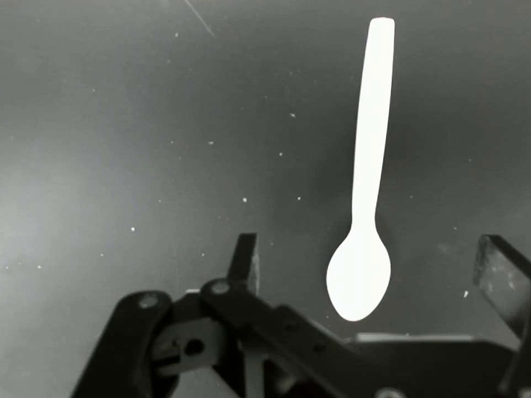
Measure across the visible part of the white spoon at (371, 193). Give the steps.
Physical size ≈ 12.7 cm
Edges: (350, 321), (392, 76)
Apparent size = sqrt((392 - 350)^2 + (321 - 76)^2) = 249 px
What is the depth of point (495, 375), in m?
0.085
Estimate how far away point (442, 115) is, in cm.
18.3
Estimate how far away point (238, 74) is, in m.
0.174
